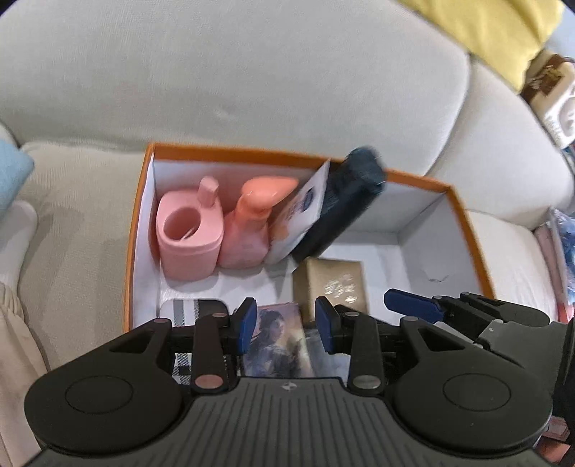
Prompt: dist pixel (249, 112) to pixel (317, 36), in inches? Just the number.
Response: 5.0

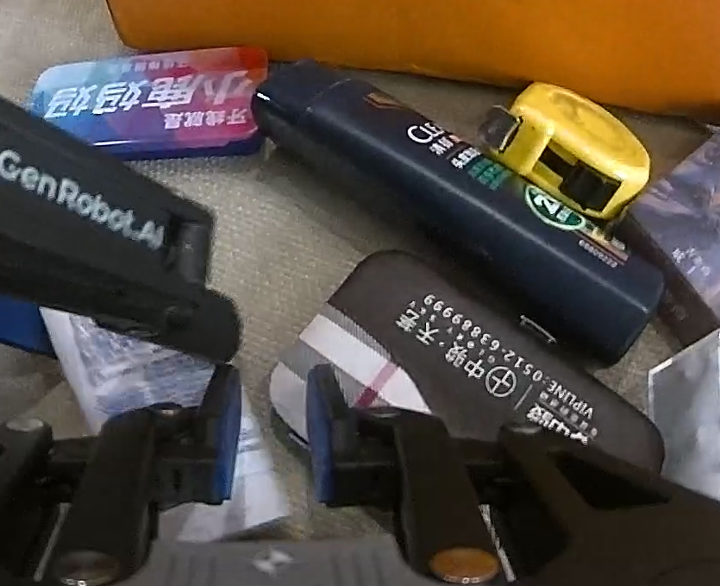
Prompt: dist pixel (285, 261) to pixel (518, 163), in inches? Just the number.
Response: 3.0

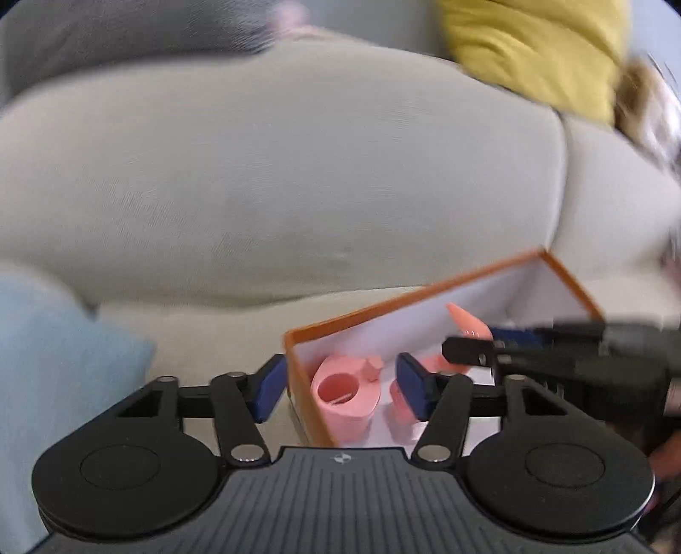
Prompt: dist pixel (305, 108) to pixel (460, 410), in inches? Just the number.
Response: 13.4

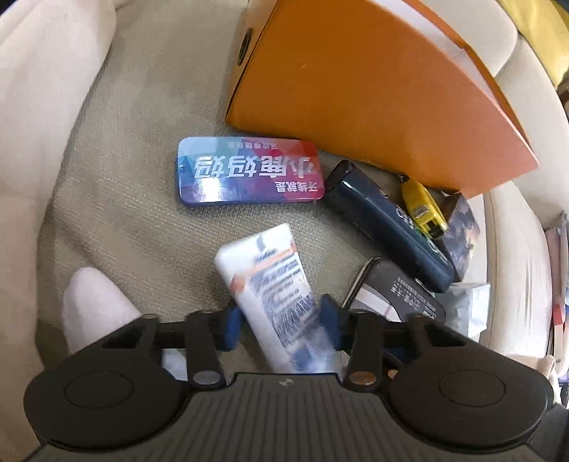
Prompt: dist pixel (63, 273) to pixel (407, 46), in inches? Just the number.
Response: 8.6

